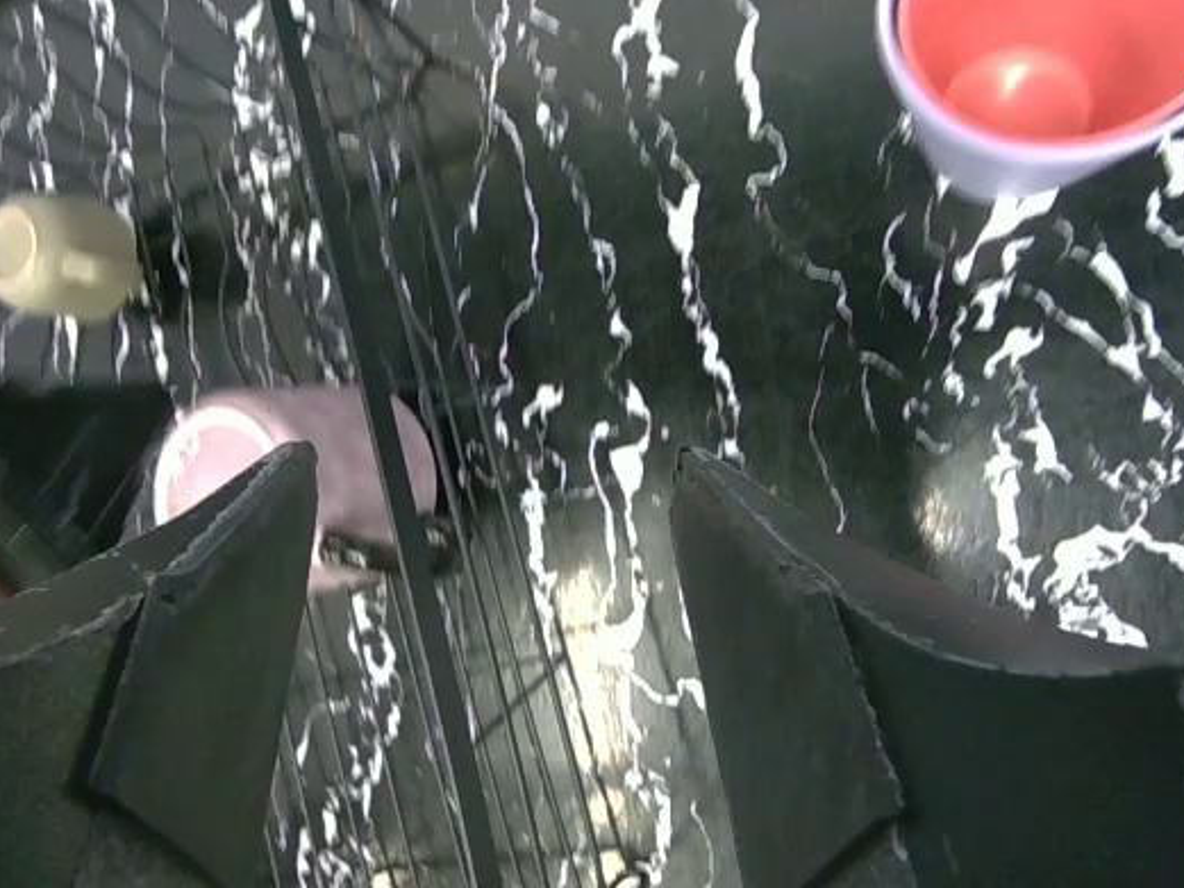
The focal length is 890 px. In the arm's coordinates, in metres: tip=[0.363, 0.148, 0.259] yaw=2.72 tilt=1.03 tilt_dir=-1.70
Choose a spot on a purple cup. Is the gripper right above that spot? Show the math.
Purple cup: pixel (1016, 162)
Spot straight below the gripper: (746, 446)
Gap right in the image ~ 0.091 m
Gap up in the image ~ 0.073 m
Image right, in the arm's axes = (cos(yaw), sin(yaw)) = (cos(2.72), sin(2.72)) = (-0.912, 0.409)
Image up, in the arm's axes = (-sin(yaw), cos(yaw)) = (-0.409, -0.912)
Move = gap right * image right + gap up * image up = 0.091 * (-0.912, 0.409) + 0.073 * (-0.409, -0.912) = (-0.113, -0.029) m
Target = tip + move = (0.363, 0.148) + (-0.113, -0.029) = (0.250, 0.119) m
Length of the move = sqrt((-0.113)**2 + (-0.029)**2) = 0.117 m
Lined up (within 0.02 m)? 0.117 >= 0.02, so no
